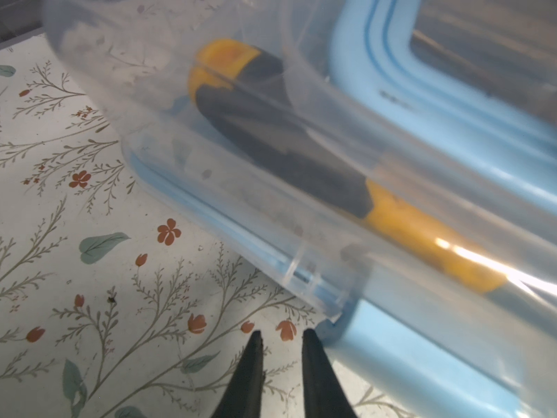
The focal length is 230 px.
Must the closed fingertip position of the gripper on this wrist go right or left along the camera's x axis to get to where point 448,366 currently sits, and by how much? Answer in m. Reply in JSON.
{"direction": "right", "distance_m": 0.046}

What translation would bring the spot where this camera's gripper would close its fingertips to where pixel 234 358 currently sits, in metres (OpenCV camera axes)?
(-0.027, 0.033, 0.047)

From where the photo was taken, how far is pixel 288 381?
0.14 metres

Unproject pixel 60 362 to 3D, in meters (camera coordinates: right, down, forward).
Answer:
(-0.129, 0.085, 0.141)

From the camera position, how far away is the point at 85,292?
0.502ft

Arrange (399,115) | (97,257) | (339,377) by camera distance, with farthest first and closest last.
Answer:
1. (97,257)
2. (339,377)
3. (399,115)

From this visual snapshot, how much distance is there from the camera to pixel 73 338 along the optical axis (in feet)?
0.47

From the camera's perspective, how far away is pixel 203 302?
0.15 m

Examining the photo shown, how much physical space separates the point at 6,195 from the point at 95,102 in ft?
0.30

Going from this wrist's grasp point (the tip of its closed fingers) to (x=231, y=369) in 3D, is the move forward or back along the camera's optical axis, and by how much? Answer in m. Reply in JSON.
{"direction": "forward", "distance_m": 0.045}

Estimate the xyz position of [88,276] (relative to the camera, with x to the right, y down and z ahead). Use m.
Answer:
(-0.125, 0.042, 0.156)

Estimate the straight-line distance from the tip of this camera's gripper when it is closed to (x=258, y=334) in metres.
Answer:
0.01

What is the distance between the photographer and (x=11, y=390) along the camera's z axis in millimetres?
136

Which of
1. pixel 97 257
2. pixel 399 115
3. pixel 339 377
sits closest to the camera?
pixel 399 115

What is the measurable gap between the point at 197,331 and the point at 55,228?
0.404ft

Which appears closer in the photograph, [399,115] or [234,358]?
[399,115]

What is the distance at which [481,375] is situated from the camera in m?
0.06

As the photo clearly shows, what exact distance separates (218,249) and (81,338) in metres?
0.09

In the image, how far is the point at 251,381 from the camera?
6.8 centimetres

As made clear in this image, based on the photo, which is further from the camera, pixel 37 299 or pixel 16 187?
pixel 16 187

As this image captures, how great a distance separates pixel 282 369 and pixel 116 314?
108 mm

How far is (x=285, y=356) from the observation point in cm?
14.1

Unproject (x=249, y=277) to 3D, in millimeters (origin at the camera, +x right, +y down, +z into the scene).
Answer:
(-19, 42, 156)

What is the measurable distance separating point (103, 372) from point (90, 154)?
5.70 inches

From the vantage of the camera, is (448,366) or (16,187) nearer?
(448,366)

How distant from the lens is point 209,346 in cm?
14.3

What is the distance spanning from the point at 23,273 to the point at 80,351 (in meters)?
0.07
